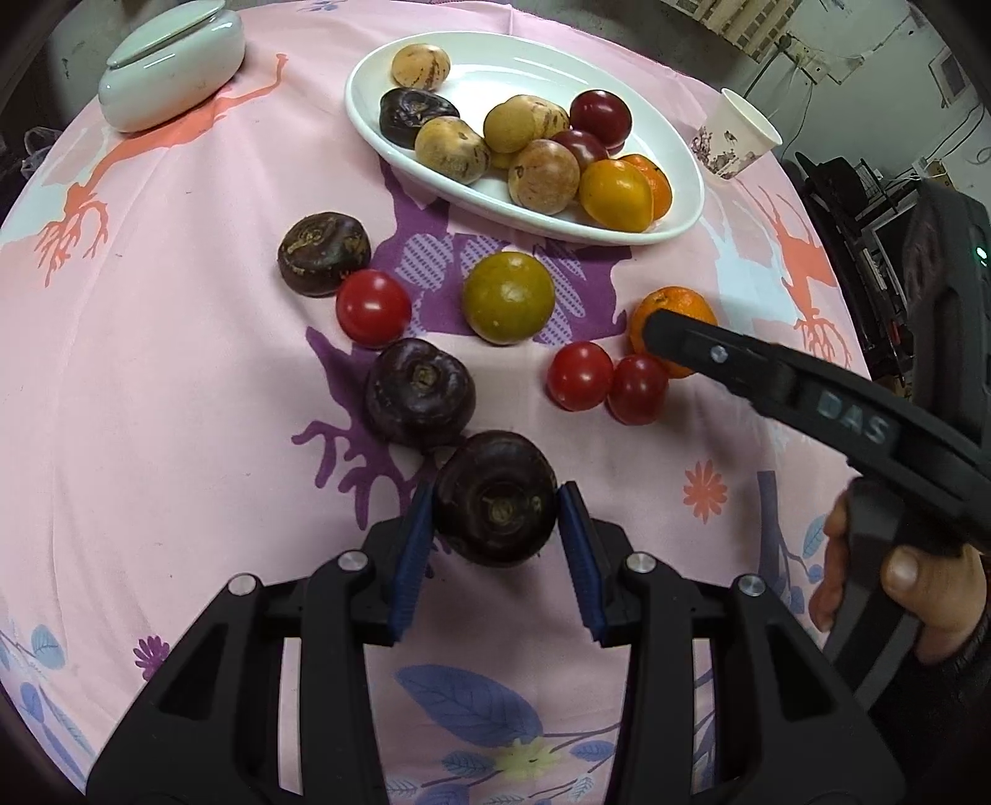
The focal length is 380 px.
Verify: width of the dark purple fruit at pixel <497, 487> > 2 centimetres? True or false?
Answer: True
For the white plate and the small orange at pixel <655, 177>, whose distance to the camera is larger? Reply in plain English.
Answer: For the white plate versus the small orange at pixel <655, 177>, the deeper object is the white plate.
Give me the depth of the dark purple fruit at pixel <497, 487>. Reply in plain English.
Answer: The depth of the dark purple fruit at pixel <497, 487> is 10.9 centimetres.
